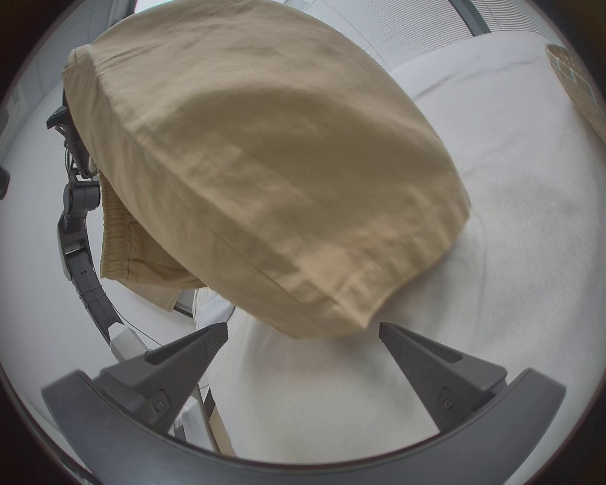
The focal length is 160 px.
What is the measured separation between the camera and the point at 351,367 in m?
0.114

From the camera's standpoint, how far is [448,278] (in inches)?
3.70

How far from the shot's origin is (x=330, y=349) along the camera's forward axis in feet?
0.455

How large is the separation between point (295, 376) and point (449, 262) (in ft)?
0.596

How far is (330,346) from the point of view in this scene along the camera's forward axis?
0.460 feet

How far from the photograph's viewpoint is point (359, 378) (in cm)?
10.3

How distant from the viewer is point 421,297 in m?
0.104

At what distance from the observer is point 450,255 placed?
0.100 meters

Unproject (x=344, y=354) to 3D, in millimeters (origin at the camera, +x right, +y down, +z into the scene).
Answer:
(37, 99, 126)

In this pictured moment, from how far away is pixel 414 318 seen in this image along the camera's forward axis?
0.330 ft

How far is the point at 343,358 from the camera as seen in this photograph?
124 millimetres

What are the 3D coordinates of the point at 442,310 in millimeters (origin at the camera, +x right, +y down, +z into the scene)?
(98, 47, 88)

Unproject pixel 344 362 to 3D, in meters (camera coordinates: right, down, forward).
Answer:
(0.037, 0.104, 0.121)
